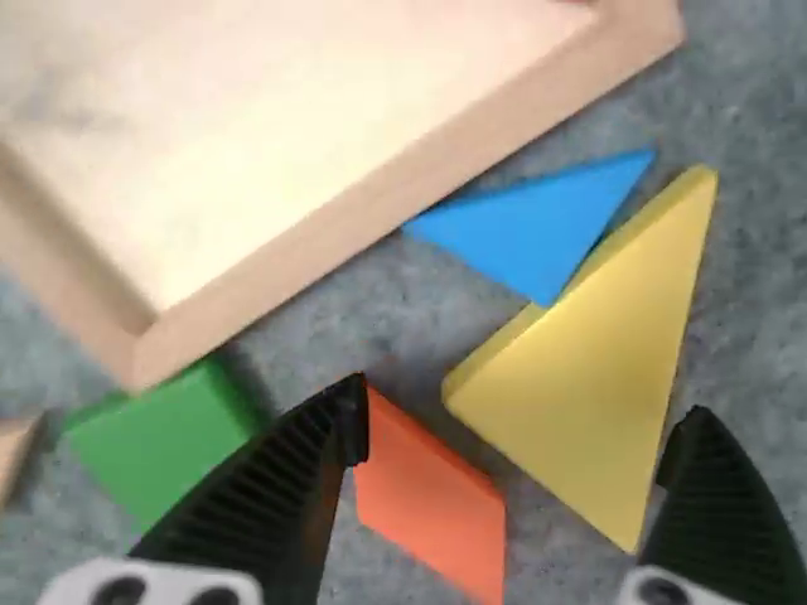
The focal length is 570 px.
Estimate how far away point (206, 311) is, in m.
0.117
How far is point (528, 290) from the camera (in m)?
0.122
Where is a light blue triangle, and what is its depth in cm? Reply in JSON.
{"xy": [536, 226], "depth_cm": 11.5}
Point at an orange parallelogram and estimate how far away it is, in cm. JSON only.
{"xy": [428, 497], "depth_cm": 14.2}
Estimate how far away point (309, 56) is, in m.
0.104
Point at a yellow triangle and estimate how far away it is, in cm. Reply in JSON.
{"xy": [593, 391], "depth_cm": 13.3}
